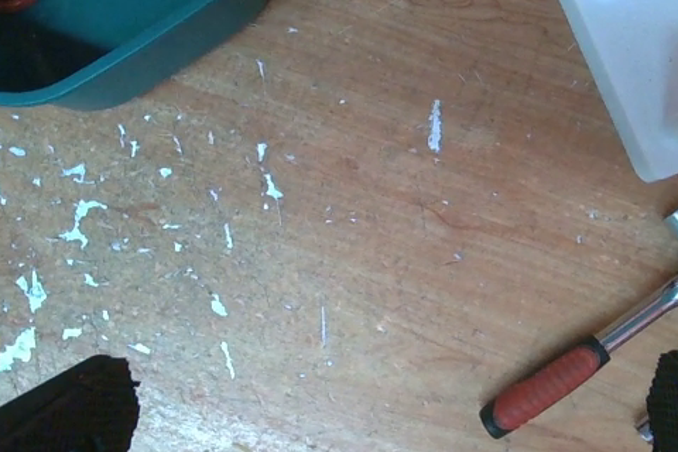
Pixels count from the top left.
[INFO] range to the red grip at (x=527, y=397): 25.3 centimeters.
